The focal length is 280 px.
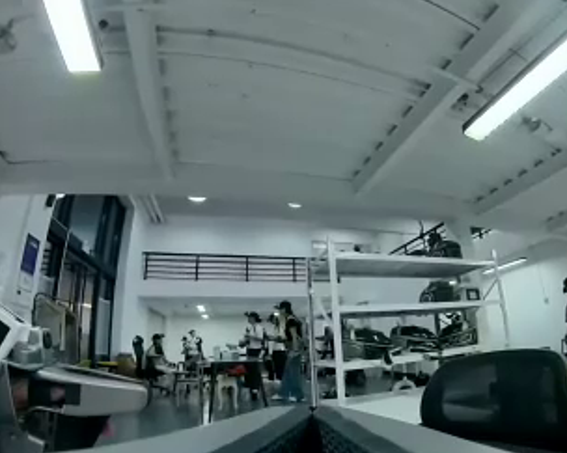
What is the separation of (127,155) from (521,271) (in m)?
6.781

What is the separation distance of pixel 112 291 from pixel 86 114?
4908 mm

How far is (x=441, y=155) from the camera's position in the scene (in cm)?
266.9

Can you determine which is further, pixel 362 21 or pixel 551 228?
pixel 551 228

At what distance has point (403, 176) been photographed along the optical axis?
3064 millimetres

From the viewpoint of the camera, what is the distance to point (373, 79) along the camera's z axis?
6.269ft

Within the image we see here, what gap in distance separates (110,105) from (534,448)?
2.889 metres

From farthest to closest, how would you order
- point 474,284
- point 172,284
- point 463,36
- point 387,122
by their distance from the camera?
point 172,284 → point 474,284 → point 387,122 → point 463,36

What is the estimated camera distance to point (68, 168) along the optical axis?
259.7 cm

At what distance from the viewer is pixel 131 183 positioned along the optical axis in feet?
8.768

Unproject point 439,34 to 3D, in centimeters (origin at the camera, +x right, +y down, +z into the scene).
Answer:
(94.7, -126.9, 151.0)

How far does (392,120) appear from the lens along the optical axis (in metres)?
2.284

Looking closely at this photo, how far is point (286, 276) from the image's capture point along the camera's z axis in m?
6.193

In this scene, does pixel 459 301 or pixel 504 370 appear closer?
pixel 504 370

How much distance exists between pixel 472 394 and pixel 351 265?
6.504 feet

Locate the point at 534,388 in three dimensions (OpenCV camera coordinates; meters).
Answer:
(0.430, 0.266, 0.322)

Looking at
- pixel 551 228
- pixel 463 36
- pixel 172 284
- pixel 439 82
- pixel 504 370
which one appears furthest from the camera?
pixel 172 284

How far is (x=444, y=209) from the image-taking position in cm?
334.4

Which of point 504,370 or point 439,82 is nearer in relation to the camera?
point 504,370

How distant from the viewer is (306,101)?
2.152 meters

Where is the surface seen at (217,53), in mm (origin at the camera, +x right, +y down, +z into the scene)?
(-441, -1136, 1739)

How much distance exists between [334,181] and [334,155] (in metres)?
0.418

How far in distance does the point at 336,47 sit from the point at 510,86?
44.48 inches
